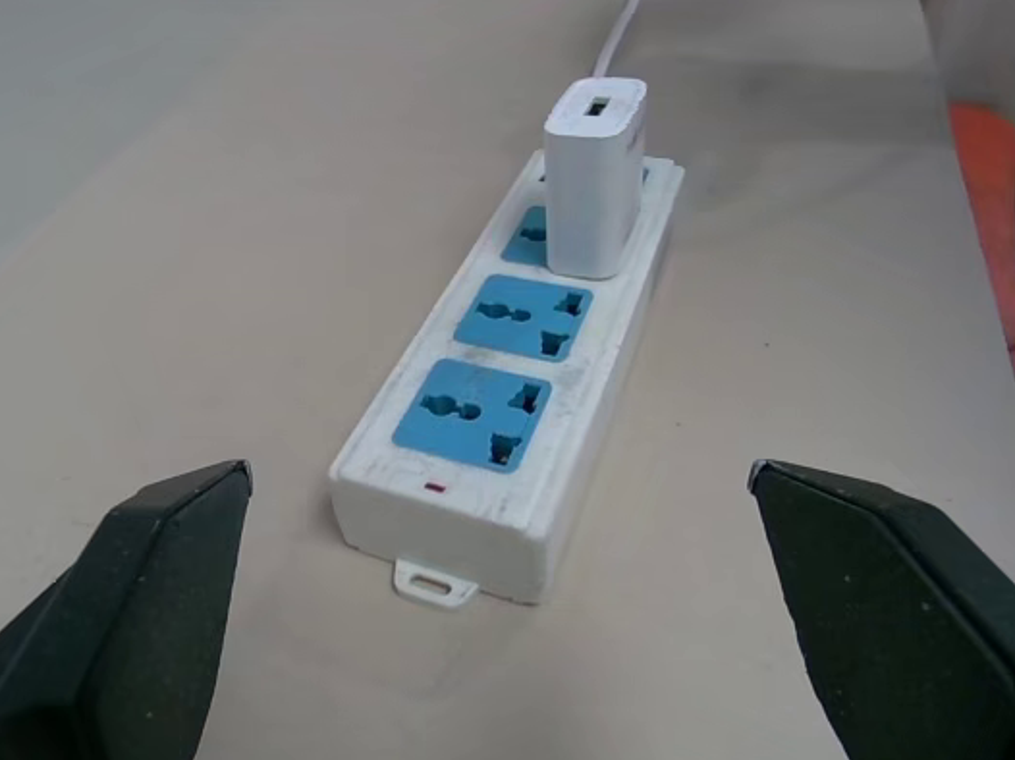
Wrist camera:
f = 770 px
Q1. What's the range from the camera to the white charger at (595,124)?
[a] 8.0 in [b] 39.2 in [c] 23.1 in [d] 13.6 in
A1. a

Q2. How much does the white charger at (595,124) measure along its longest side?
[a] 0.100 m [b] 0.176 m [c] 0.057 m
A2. c

